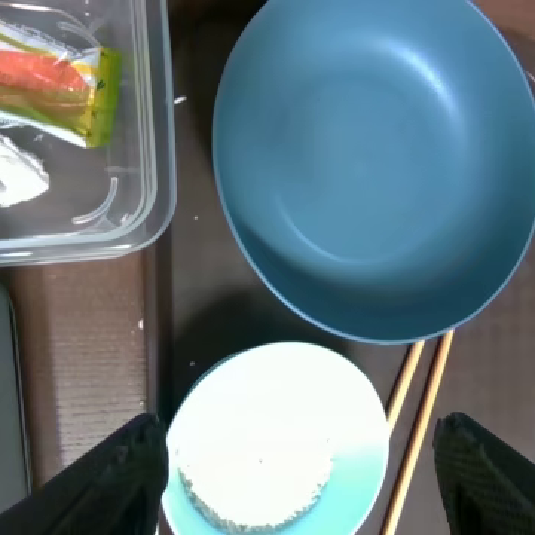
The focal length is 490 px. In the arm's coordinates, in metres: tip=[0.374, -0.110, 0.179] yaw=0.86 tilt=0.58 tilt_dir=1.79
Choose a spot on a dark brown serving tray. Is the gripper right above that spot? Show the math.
Dark brown serving tray: pixel (216, 314)
Spot straight below the gripper: (174, 328)
Error right in the picture ≈ 0.024 m
Error up in the picture ≈ 0.007 m
Picture right, in the arm's axes = (cos(yaw), sin(yaw)) = (cos(0.86), sin(0.86)) = (0.652, 0.758)
Picture up, in the arm's axes = (-sin(yaw), cos(yaw)) = (-0.758, 0.652)
Move = error right * picture right + error up * picture up = 0.024 * (0.652, 0.758) + 0.007 * (-0.758, 0.652) = (0.010, 0.023) m
Goal = tip + move = (0.374, -0.110) + (0.010, 0.023) = (0.384, -0.087) m
Length of the move = sqrt(0.010^2 + 0.023^2) = 0.025 m
Lined up (within 0.02 m)? 0.025 >= 0.02, so no
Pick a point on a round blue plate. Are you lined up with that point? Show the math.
Round blue plate: pixel (378, 158)
Spot straight below the gripper: (174, 328)
Error right in the picture ≈ 0.124 m
Error up in the picture ≈ 0.104 m
Picture right, in the arm's axes = (cos(yaw), sin(yaw)) = (cos(0.86), sin(0.86)) = (0.652, 0.758)
Picture up, in the arm's axes = (-sin(yaw), cos(yaw)) = (-0.758, 0.652)
Move = error right * picture right + error up * picture up = 0.124 * (0.652, 0.758) + 0.104 * (-0.758, 0.652) = (0.002, 0.162) m
Goal = tip + move = (0.374, -0.110) + (0.002, 0.162) = (0.376, 0.052) m
Length of the move = sqrt(0.002^2 + 0.162^2) = 0.162 m
Lined up (within 0.02 m)? 0.162 >= 0.02, so no
